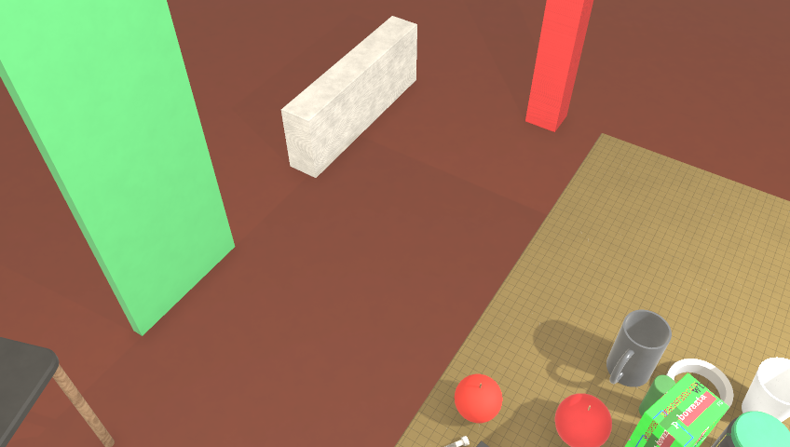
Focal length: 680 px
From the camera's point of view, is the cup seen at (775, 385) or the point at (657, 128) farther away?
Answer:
I think the point at (657, 128).
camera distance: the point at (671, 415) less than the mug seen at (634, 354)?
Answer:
yep
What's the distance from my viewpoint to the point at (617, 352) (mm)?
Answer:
Its depth is about 1031 millimetres.
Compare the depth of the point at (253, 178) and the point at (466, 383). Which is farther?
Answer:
The point at (253, 178), by depth.
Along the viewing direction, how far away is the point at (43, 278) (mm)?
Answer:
The camera is 2345 millimetres from the point at (43, 278).
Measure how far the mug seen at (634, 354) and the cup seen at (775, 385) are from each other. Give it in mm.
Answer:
The distance is about 223 millimetres.
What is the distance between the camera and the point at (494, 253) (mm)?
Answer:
2412 millimetres or so.
